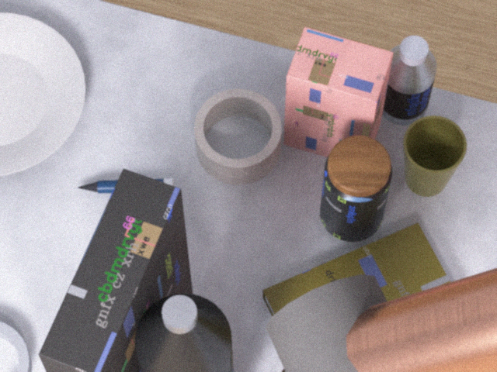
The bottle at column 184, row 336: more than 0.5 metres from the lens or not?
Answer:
Yes
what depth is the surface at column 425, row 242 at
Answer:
1.61 metres
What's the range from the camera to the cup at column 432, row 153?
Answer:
1.66 metres
